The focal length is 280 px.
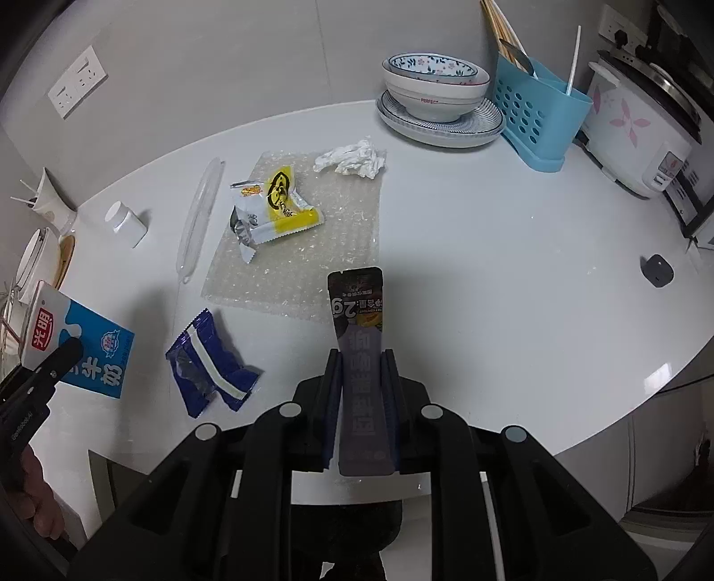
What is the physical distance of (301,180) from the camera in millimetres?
312

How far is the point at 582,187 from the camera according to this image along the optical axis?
29.7 centimetres

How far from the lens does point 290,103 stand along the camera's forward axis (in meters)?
0.380

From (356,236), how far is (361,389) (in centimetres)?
18.4

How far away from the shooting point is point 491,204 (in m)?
0.284

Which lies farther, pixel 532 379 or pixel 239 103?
pixel 239 103

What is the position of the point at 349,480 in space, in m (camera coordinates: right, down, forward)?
(-0.011, 0.151, 0.183)

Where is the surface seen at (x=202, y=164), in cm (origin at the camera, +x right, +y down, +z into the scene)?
(-26.5, -20.9, 36.3)

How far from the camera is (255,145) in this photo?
363 mm

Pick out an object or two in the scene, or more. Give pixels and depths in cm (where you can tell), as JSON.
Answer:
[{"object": "plate", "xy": [446, 137], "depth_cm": 28.8}, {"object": "clear plastic sleeve", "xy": [199, 219]}, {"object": "long dark sachet", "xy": [357, 313], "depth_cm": 12.8}, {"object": "rice cooker", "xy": [643, 130]}, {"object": "crumpled tissue", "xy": [353, 159], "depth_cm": 27.8}, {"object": "yellow-and-white wrapper", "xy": [281, 210], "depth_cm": 27.4}]

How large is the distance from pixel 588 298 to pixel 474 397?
0.582 ft

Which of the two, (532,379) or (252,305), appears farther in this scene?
(252,305)

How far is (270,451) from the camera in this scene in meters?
0.057

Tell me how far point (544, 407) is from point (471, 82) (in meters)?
0.375

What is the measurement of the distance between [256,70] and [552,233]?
48.5 centimetres

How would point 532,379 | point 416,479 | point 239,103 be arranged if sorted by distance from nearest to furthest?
point 416,479 → point 532,379 → point 239,103

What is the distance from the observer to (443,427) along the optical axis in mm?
66

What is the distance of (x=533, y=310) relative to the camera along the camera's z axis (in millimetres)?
230
